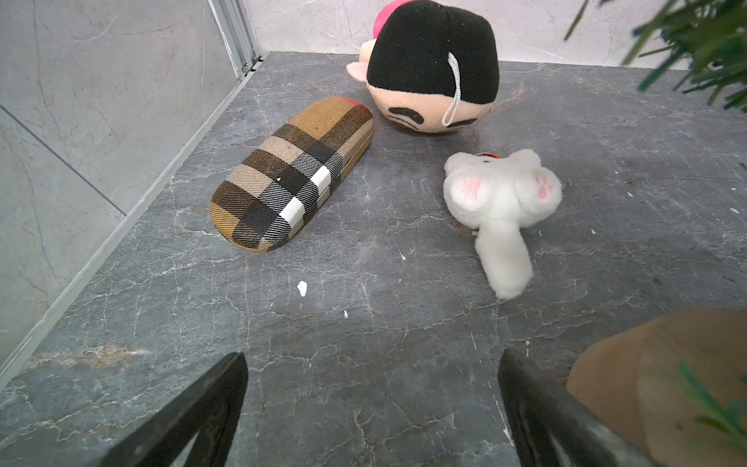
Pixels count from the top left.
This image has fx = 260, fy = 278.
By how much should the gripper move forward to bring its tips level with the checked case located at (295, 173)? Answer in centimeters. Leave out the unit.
12.1

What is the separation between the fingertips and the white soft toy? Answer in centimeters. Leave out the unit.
12.6

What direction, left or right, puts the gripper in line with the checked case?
left

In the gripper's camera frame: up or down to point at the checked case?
up

